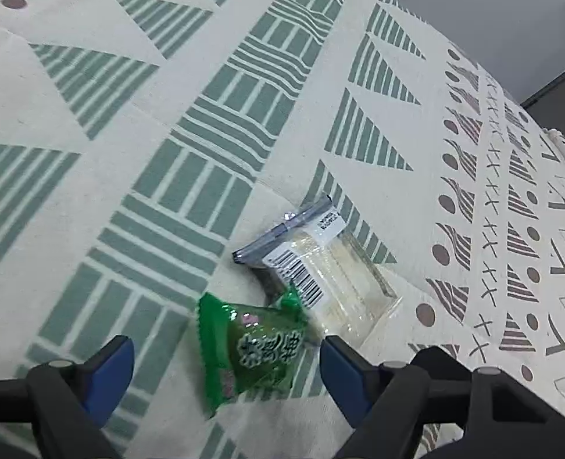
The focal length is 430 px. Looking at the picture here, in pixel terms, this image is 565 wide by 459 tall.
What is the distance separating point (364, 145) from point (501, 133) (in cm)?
21.4

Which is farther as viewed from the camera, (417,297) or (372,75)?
(372,75)

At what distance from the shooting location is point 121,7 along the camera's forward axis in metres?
0.24

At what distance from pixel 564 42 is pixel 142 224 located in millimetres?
1538

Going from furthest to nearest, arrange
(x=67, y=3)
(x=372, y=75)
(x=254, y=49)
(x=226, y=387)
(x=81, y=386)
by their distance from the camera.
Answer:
1. (x=372, y=75)
2. (x=254, y=49)
3. (x=67, y=3)
4. (x=226, y=387)
5. (x=81, y=386)

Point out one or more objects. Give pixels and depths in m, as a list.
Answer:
- green snack packet [254,351]: 0.159 m

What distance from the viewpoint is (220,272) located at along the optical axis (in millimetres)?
200

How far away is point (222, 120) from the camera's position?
9.51 inches

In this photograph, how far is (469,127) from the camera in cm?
37.5

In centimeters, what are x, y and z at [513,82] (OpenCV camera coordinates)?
(85.3, -52.8, 134.7)

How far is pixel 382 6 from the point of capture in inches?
15.80

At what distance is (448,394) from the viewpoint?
90mm

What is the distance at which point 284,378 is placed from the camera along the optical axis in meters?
0.18

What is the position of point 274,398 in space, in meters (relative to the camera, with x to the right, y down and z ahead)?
(-0.003, 0.077, 0.188)

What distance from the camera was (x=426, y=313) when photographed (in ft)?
0.85

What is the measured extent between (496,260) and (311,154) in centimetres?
17.8

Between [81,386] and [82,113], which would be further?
[82,113]

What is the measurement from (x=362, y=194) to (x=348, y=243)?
0.216 feet
